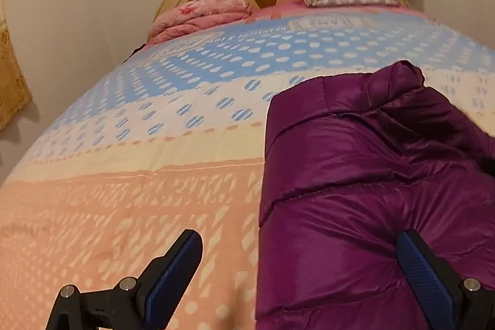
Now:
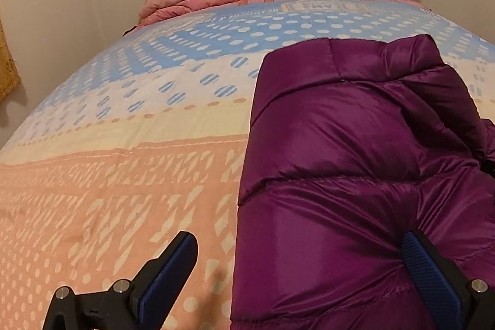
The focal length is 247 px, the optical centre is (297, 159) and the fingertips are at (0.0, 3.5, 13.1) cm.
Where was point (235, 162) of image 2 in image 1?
[257, 184]
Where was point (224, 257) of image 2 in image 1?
[252, 269]
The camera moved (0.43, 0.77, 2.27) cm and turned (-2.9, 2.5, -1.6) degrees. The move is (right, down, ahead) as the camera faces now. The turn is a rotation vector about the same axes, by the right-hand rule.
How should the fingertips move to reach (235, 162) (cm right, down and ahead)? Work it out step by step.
Same point in image 1: (257, 184)
Lens distortion: small
With the camera's turn undone = (257, 184) rotated by (2.9, -2.5, 1.6) degrees = (246, 170)
Disparity in x = 246 - 235 = 11 px
Pixels from centre = 246 - 297 = -51 px
Depth = (focal length × move right - pixels from centre × move ahead) / disparity = (247 × 0.43 - (-51) × 2.27) / 11 = (106.21 - (-115.77)) / 11 = 221.98 / 11 = 20.2 cm
Right of the camera = (x - centre x) × depth / focal length = (235 - 297) × 20.2 / 247 = -5.1 cm
Down from the camera = (y - centre y) × depth / focal length = (162 - 159) × 20.2 / 247 = 0.2 cm
From the fingertips = (right, down, depth) - fingertips = (-5.1, 0.2, 20.2) - (0.0, 3.5, 13.1) = (-5.1, -3.3, 7.1) cm
Is that point where the fingertips would close? no
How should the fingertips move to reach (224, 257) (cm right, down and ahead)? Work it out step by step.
Same point in image 1: (252, 269)
Lens distortion: too large to triangulate
Depth ≈ 14.4 cm
Right of the camera ≈ -4.7 cm
Down from the camera ≈ 6.2 cm
From the fingertips = (right, down, depth) - fingertips = (-4.7, 6.2, 14.4) - (0.0, 3.5, 13.1) = (-4.7, 2.7, 1.3) cm
Is that point where the fingertips would close? no
